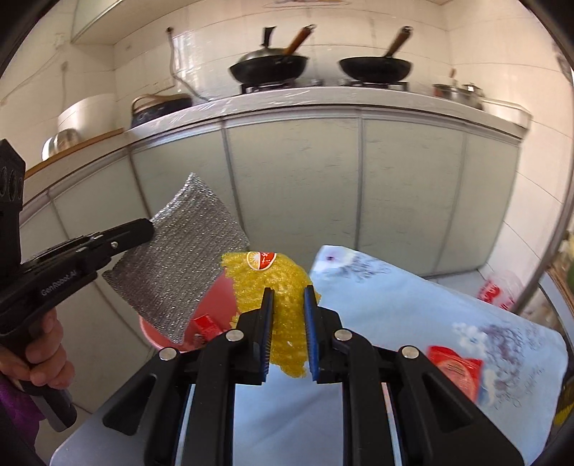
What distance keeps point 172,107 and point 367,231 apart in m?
0.882

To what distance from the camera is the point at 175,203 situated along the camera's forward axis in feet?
0.554

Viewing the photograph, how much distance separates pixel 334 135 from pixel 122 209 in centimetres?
71.2

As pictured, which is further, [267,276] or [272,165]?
[272,165]

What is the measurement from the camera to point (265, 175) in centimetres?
64.5

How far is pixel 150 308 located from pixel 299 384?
0.180m

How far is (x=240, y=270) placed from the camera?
13.0 centimetres

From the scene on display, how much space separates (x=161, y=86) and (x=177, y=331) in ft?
4.416

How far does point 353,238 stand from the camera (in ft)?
2.475

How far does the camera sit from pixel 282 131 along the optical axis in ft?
1.867

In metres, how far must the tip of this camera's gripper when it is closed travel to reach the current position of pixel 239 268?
0.035

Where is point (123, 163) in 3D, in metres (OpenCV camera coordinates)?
(-0.562, -0.250, 0.574)

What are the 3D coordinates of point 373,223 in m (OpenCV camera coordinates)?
(0.292, -0.047, 0.716)

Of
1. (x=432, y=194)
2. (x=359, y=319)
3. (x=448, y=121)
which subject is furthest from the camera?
(x=432, y=194)

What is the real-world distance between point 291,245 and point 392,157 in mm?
452

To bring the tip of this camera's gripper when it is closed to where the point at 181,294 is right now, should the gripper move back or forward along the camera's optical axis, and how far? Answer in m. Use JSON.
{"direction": "forward", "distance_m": 0.041}

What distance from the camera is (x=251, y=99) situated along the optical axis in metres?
0.506

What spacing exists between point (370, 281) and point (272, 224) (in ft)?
1.512

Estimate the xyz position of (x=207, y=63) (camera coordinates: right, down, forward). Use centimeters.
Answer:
(-43.0, -92.5, 84.9)

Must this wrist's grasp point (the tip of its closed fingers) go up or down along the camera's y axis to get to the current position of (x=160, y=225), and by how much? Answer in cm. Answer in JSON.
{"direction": "up", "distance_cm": 4.6}

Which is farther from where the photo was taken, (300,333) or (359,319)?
(359,319)

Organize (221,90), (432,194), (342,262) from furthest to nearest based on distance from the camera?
(221,90) > (432,194) > (342,262)

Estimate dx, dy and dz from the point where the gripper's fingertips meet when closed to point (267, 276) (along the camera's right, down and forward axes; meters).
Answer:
(-0.013, -0.014, -0.007)

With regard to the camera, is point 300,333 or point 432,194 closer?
point 300,333

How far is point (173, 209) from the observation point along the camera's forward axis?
0.167m

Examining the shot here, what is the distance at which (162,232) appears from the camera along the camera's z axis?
0.162m

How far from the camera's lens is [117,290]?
5.44 inches
